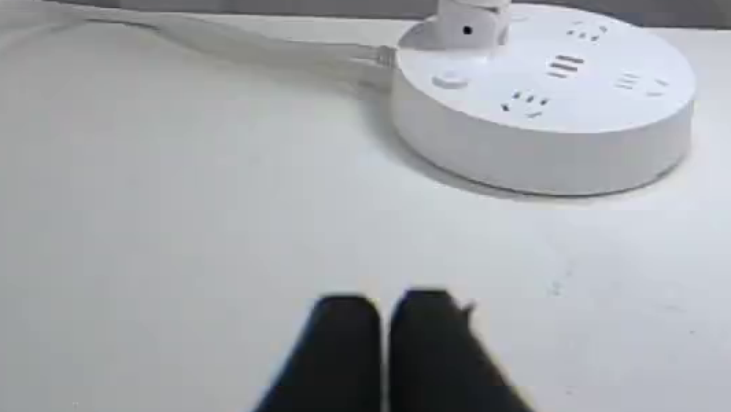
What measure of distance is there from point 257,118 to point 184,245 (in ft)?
0.36

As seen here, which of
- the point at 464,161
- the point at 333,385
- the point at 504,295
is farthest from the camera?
the point at 464,161

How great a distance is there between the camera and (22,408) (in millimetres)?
413

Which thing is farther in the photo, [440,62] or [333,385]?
[440,62]

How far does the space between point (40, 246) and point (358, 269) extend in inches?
4.95

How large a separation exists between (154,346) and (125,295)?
0.03 meters

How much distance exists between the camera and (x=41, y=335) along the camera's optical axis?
1.460 ft

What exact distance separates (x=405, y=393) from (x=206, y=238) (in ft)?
1.34

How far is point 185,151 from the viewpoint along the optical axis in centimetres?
55.9

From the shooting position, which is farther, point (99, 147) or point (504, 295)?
point (99, 147)

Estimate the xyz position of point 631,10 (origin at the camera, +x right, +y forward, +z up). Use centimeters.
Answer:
(33.1, 152.2, 24.3)

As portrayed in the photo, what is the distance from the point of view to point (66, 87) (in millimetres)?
606

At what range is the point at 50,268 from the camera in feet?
1.57

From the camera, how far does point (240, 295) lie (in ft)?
1.54

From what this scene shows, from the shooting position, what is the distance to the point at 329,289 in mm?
475

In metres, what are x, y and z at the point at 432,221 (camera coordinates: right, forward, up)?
(0.028, 0.520, -0.006)

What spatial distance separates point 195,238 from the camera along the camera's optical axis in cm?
50.0

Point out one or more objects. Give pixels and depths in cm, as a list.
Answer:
- lamp (543, 100): 54.9 cm
